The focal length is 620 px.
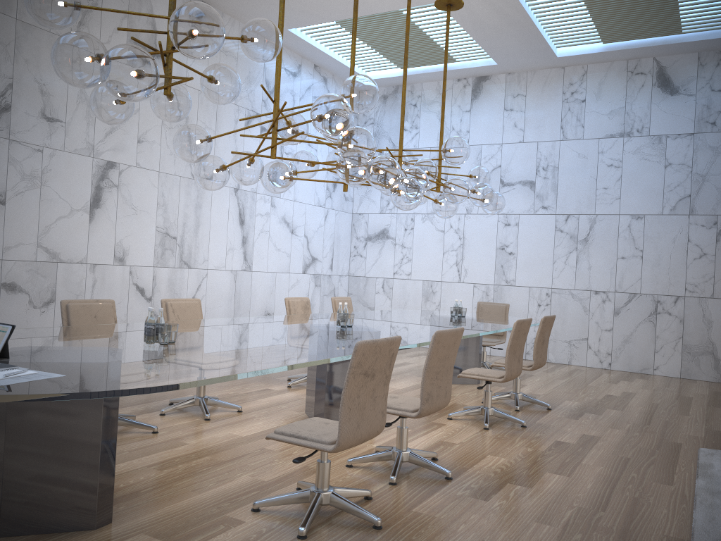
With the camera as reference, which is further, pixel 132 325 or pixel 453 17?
pixel 453 17

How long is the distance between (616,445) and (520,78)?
7.47 meters

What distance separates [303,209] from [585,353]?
5356mm

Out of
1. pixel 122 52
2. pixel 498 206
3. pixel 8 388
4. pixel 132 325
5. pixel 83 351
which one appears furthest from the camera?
pixel 498 206

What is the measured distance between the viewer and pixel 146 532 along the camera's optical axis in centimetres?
307

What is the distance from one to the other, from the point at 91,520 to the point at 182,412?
2.52 meters

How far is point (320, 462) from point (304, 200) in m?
8.03

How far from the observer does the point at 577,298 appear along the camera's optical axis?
10328mm

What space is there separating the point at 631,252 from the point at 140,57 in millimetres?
8785

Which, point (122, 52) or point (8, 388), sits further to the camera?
point (122, 52)

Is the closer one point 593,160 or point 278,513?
point 278,513

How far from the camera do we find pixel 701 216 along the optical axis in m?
9.48

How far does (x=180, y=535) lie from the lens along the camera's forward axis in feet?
10.0

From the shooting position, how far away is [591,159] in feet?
33.8

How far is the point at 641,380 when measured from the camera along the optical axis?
9.12m

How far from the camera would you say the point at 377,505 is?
3.60 metres

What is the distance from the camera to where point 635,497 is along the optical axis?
398cm

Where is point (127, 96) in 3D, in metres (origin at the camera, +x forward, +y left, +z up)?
(3.10, 1.16, 0.86)

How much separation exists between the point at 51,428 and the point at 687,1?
28.9ft

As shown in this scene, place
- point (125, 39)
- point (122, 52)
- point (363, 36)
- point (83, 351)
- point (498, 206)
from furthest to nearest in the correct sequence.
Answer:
1. point (363, 36)
2. point (125, 39)
3. point (498, 206)
4. point (83, 351)
5. point (122, 52)

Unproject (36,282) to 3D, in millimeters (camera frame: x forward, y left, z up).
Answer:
(6804, 3525, -127)

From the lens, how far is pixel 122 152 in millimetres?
7684

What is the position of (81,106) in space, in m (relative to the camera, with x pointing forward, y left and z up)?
(7.17, 3.21, 1.89)
